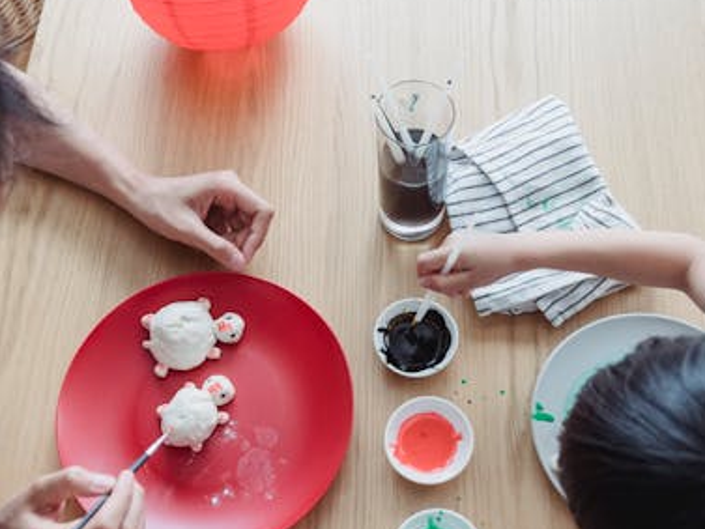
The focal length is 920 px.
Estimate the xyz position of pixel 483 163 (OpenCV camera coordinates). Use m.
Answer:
(0.15, -0.11, 1.03)

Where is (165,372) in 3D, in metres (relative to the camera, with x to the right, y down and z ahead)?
(-0.19, 0.11, 0.95)

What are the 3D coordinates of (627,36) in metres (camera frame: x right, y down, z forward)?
(0.33, -0.28, 1.12)

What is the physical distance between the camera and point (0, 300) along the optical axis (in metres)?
0.98

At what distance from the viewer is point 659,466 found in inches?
25.7

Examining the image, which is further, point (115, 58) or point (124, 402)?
point (115, 58)

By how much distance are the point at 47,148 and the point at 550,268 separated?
558 millimetres

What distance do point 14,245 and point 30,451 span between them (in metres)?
0.24

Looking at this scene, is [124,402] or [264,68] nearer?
[124,402]

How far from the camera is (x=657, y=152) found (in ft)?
3.44

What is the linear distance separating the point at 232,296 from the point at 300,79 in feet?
0.98

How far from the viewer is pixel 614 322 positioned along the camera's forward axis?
0.95 metres

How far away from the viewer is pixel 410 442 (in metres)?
0.90

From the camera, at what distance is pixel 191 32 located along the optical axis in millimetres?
1057

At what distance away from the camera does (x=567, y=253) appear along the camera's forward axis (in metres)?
0.94

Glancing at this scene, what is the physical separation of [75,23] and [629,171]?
0.71 metres

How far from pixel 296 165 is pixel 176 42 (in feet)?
0.71

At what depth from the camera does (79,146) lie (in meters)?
1.00

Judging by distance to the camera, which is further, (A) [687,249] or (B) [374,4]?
(B) [374,4]

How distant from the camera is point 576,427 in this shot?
714mm

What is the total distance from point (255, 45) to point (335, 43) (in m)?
0.10
